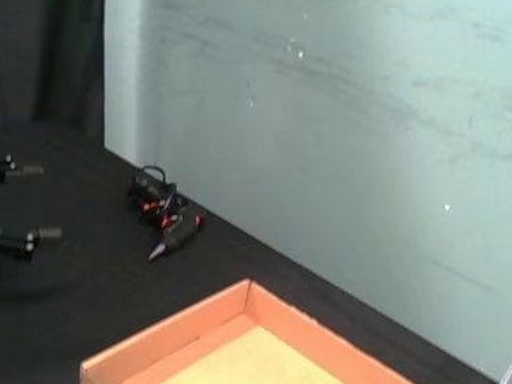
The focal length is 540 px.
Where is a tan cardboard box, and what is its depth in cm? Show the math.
Position in the image: (173, 354)
Edges: (81, 375), (403, 375)
Span in the image = 403 − 81 = 322 px
Physical span ≈ 26.6 cm
Distance from the camera = focal length × physical span ÷ span in the image = 540 × 26.6 ÷ 322 = 44.6 cm
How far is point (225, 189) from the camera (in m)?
1.11
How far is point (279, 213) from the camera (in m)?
1.02
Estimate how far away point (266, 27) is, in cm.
92.5
